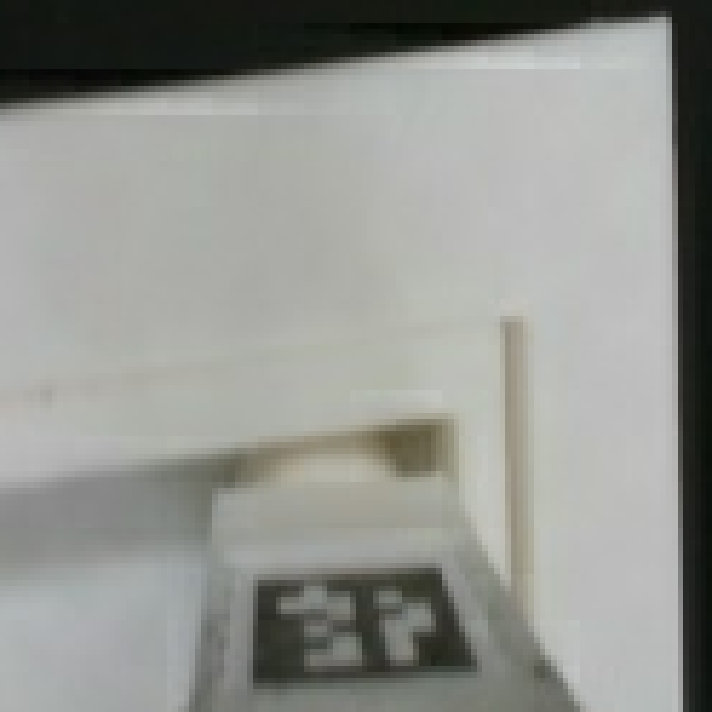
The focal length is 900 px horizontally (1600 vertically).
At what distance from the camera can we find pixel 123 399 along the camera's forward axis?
119 millimetres

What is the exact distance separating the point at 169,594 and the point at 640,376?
0.077 m

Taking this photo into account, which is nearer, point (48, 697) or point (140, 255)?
point (140, 255)

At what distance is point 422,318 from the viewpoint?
12.2cm

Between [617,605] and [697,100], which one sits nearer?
[617,605]

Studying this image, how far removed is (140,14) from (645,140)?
7.6 centimetres

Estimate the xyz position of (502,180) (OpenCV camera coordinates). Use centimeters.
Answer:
(1.9, -1.3, 12.1)

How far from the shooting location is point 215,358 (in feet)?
0.393

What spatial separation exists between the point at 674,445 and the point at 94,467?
7.9 cm

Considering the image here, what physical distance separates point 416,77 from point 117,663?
76 mm

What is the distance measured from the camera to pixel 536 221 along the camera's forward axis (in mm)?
122

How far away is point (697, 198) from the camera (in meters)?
0.152

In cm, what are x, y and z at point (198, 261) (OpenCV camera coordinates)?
(-2.1, -0.7, 11.8)

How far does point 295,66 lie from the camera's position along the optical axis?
144 mm

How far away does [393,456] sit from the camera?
0.130 meters

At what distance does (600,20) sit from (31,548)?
4.10 inches

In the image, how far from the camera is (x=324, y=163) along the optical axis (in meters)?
0.119

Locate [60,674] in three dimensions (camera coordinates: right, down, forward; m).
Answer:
(-0.049, 0.030, 0.150)

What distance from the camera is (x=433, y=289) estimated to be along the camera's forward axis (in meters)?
0.122

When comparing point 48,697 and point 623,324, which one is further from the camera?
point 48,697

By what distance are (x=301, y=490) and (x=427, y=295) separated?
0.023m
